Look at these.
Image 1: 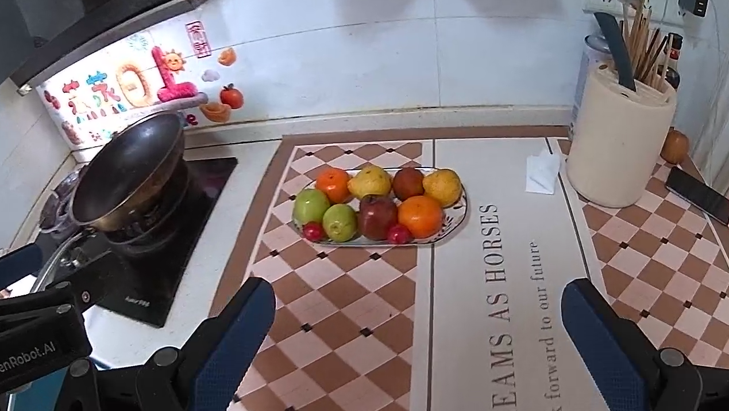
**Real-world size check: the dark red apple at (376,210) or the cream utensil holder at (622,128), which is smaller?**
The dark red apple

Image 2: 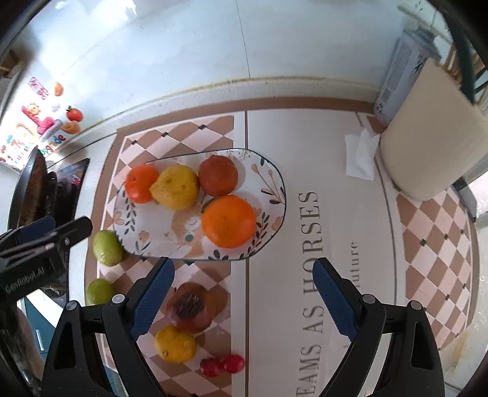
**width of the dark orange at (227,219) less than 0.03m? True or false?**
False

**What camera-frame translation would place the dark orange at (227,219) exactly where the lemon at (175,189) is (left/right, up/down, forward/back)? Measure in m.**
0.069m to the left, then 0.036m up, then 0.019m forward

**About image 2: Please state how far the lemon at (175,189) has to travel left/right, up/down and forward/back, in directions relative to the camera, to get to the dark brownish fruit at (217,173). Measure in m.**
0.054m to the right, then 0.020m up, then 0.004m forward

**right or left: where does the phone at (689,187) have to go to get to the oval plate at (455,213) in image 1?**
Left

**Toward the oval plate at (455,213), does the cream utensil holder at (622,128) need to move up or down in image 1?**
Down

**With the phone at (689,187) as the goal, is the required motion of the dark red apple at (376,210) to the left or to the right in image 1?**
Right

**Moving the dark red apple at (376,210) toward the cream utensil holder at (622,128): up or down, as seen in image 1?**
Up

